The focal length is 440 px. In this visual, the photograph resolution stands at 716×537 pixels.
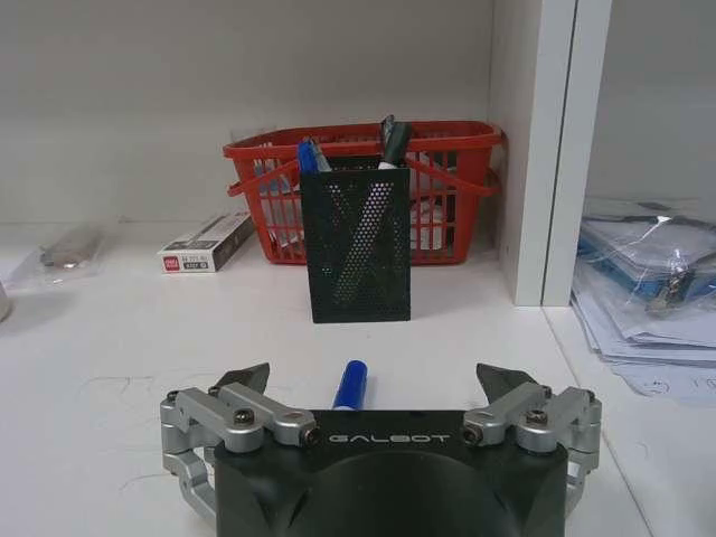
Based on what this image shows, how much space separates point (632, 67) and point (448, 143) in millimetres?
269

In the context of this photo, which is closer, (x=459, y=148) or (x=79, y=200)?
(x=459, y=148)

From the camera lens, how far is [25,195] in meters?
0.639

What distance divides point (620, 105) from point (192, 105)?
496 mm

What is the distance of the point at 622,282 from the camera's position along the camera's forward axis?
300 millimetres

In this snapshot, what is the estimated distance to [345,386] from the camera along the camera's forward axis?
23.0 centimetres

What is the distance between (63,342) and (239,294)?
13.3cm

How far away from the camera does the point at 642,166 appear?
1.605ft

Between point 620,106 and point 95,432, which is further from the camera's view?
point 620,106

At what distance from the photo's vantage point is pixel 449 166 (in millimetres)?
360

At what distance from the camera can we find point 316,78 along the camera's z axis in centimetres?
51.3

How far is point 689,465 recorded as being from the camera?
0.185m

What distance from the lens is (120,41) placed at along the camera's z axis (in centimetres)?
53.1

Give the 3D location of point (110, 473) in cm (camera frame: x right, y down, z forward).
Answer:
(-11.3, 9.4, 20.2)

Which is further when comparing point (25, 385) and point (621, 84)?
point (621, 84)

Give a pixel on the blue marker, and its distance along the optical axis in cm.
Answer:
(350, 384), 23.2 cm

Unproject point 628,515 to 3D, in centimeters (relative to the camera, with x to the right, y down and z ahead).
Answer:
(10.7, 9.4, 16.8)

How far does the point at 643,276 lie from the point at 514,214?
3.79 inches
